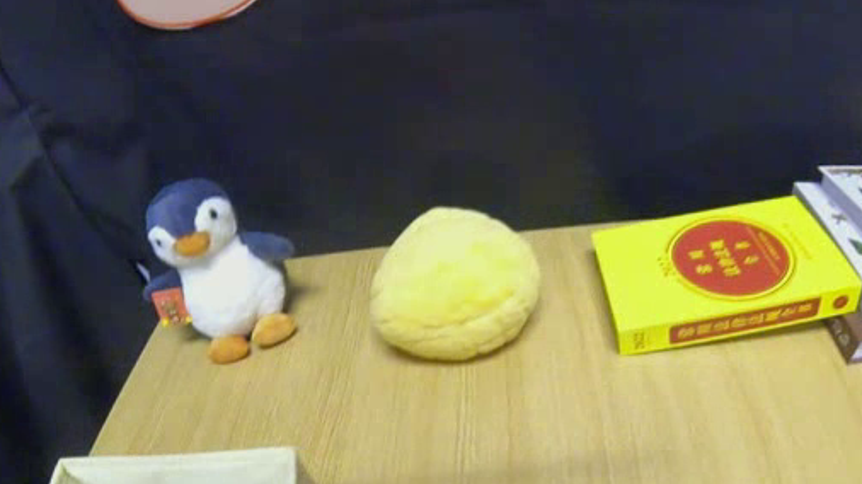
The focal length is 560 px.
Prompt: If the left and right halves of the photo were swapped, would the plush penguin end up in the left half?
Response: no

Prompt: Starting at the yellow book in the picture, which direction, left or right, leads horizontally to the plush penguin?
Response: left

Prompt: Placing cropped thumbnails of the yellow round plush and the yellow book side by side in their original left-to-right order, which would be at the right end, the yellow round plush or the yellow book?
Response: the yellow book

